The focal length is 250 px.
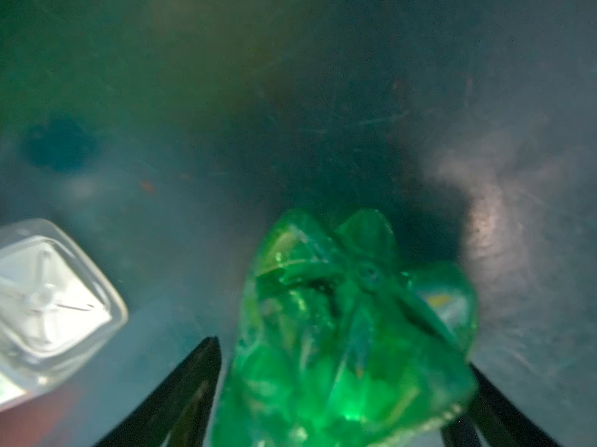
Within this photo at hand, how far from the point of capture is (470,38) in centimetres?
6.0

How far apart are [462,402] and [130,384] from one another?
0.603 feet

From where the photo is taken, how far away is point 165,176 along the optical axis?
0.336 ft

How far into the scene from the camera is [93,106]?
0.099 metres

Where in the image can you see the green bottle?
[343, 329]

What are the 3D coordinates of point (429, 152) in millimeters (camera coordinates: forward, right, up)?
(73, 40, 20)

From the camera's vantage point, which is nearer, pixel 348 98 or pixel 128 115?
pixel 348 98

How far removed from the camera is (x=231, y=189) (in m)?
0.097

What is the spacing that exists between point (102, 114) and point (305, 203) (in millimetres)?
85

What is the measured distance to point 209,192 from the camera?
100 millimetres

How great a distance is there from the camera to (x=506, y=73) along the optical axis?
0.061 meters

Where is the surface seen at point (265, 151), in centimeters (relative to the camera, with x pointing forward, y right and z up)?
(8.7, -1.1, 2.4)

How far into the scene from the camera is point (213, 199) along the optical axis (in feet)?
0.329

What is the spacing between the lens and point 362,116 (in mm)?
74

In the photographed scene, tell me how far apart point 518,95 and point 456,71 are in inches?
0.69

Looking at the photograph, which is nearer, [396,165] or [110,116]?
[396,165]

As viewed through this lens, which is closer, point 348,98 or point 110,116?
point 348,98

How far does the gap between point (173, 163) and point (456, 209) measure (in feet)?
0.337
